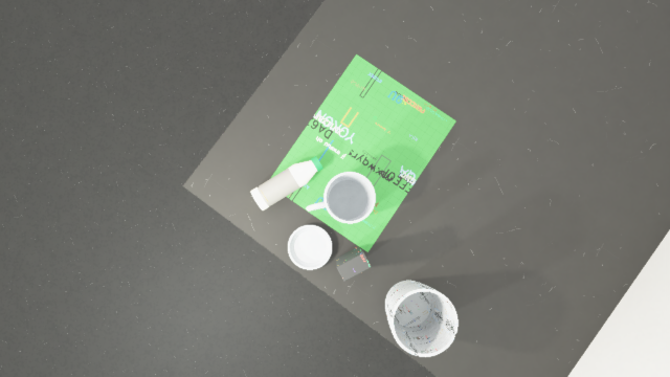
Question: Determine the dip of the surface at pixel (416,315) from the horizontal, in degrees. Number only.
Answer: 0

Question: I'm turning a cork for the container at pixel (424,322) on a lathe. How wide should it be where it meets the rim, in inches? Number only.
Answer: 4.1

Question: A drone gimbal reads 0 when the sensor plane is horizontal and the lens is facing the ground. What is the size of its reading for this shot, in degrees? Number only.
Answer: 3

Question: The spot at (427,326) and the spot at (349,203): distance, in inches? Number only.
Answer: 11.3

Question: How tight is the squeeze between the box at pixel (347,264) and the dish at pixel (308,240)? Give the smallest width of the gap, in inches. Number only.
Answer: 0.5

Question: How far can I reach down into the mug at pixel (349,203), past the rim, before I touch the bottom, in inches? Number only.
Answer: 4.2

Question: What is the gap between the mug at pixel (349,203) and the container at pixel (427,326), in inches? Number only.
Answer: 5.7

